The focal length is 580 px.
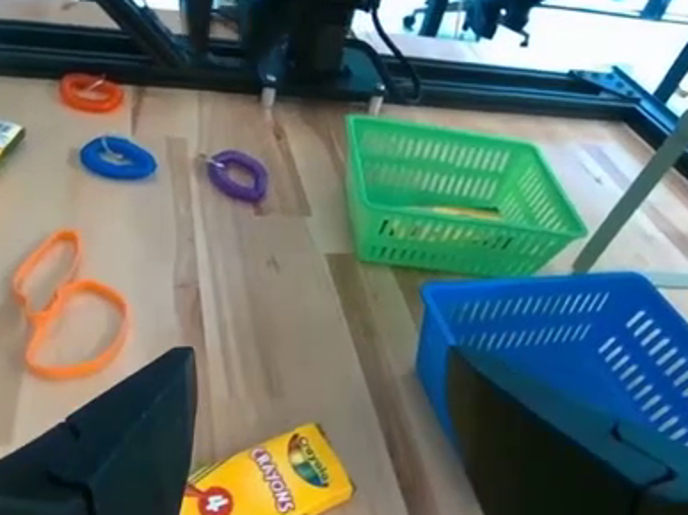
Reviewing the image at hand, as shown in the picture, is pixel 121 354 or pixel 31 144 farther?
pixel 31 144

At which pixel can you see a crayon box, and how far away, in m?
(253, 483), 0.252 m

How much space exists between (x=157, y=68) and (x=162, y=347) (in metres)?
0.307

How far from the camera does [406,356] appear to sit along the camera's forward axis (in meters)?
0.350

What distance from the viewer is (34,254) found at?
327 mm

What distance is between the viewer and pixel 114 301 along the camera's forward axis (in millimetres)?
322

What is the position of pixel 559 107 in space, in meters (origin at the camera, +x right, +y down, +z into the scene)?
(0.232, -0.164, 0.661)

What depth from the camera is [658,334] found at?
1.154 ft

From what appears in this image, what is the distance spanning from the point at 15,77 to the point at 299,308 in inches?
13.36

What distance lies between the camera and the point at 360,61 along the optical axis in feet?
1.935

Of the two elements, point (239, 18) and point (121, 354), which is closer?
point (121, 354)

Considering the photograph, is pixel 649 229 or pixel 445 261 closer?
pixel 445 261

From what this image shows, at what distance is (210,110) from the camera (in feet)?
1.660

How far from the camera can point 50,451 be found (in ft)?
0.200

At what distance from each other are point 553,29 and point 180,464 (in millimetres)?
3814

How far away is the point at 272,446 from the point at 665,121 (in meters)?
0.606

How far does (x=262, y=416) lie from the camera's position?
11.57 inches

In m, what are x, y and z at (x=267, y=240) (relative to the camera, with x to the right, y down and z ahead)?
(-0.054, -0.012, 0.395)
